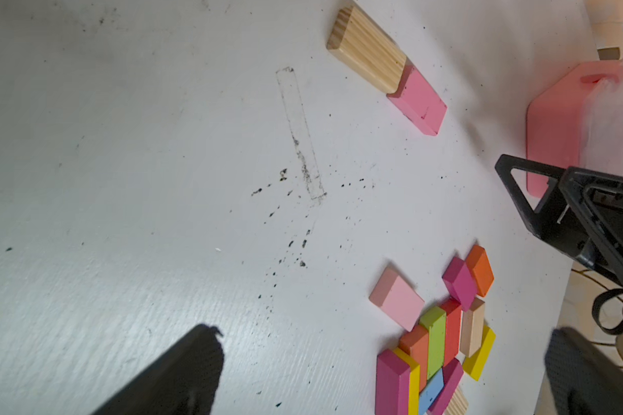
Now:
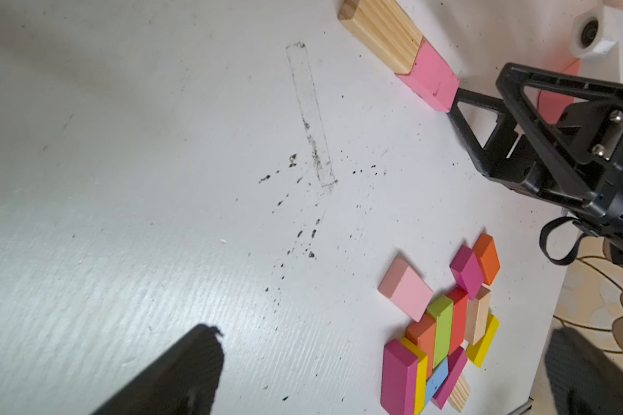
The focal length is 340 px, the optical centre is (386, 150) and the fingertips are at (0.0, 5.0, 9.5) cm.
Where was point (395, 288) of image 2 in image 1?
[385, 297]
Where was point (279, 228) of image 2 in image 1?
[271, 238]
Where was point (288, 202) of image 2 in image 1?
[279, 213]
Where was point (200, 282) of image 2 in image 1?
[196, 288]
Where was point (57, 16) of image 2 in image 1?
[74, 52]
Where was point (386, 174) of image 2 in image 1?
[374, 187]
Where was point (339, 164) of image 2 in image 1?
[328, 177]
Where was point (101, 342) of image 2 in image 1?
[105, 342]
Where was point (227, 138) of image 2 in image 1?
[221, 155]
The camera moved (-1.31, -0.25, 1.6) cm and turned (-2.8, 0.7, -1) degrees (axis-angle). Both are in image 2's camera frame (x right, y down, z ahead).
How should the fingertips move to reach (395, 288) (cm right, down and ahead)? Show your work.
In image 1: (385, 297)
Lens distortion: small
Without the rotation = (385, 297) rotated by (2.8, -0.7, 1) degrees = (379, 278)
Parallax in x = 379 - 395 = -16 px
Pixels from centre = 379 - 386 = -7 px
Depth = (focal length * move right - pixels from centre * move ahead) / parallax = (340 * (-1.31) - (-7) * 1.6) / (-16) = (-445.4 - (-11.2)) / (-16) = -434.2 / (-16) = 27.1 cm
Right of the camera ≈ 0.8 cm
Down from the camera ≈ 10.3 cm
From the fingertips = (right, down, depth) - fingertips = (0.8, 10.3, 27.1) - (0.0, 5.0, 9.5) = (0.8, 5.3, 17.6) cm
Would closing now pinch that exact spot? no
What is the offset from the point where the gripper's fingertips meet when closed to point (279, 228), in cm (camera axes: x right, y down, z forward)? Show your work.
In image 1: (271, 238)
Lens distortion: small
Without the rotation = (271, 238) rotated by (2.8, -0.7, 1) degrees = (266, 219)
Parallax in x = 266 - 279 = -13 px
Pixels from centre = 266 - 386 = -120 px
Depth = (focal length * move right - pixels from centre * move ahead) / parallax = (340 * (-1.31) - (-120) * 1.6) / (-13) = (-445.4 - (-192)) / (-13) = -253.4 / (-13) = 19.5 cm
Right of the camera ≈ -6.1 cm
Down from the camera ≈ 4.2 cm
From the fingertips = (right, down, depth) - fingertips = (-6.1, 4.2, 19.5) - (0.0, 5.0, 9.5) = (-6.1, -0.8, 10.0) cm
Would closing now pinch that exact spot? no
